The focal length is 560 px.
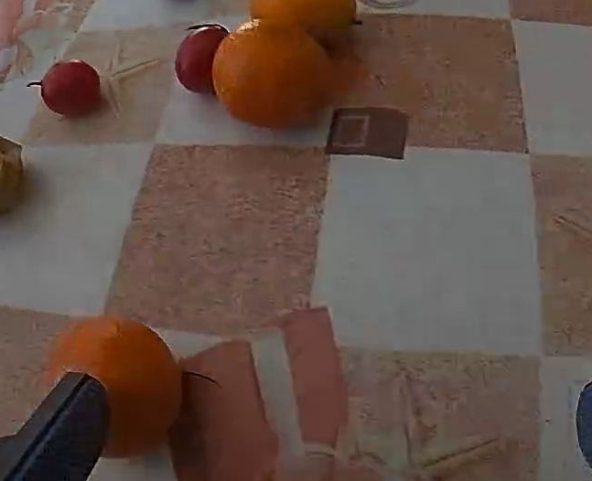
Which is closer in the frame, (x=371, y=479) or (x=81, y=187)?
(x=371, y=479)

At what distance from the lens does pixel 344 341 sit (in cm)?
15.0

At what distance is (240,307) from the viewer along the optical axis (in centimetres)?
16.0

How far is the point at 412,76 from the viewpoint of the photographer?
0.624ft

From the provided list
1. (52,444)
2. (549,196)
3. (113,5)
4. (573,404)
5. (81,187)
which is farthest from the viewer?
(113,5)

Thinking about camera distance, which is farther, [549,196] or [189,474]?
[549,196]

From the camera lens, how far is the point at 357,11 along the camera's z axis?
21.1cm

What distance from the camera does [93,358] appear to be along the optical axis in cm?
12.6

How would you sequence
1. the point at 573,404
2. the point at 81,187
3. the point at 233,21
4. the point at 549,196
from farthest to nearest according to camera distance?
1. the point at 233,21
2. the point at 81,187
3. the point at 549,196
4. the point at 573,404

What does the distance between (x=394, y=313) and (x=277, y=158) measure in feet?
0.213

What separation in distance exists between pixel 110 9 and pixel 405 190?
0.557 feet

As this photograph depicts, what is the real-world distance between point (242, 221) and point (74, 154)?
0.076 metres

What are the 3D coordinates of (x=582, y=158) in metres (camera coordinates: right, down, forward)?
(0.092, -0.026, 0.164)

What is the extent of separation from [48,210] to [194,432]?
9.8cm

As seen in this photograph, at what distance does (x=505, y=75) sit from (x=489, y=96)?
1.3 cm

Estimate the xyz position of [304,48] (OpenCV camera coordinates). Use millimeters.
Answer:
(2, -59, 167)

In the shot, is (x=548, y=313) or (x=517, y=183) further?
(x=517, y=183)

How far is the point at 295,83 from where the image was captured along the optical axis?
166mm

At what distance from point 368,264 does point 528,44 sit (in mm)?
109

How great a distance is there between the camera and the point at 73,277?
17.3cm

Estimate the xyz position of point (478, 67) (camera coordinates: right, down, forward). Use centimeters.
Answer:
(6.5, -6.2, 18.8)

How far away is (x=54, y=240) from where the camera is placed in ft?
0.597

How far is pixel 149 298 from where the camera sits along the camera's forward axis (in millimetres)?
166
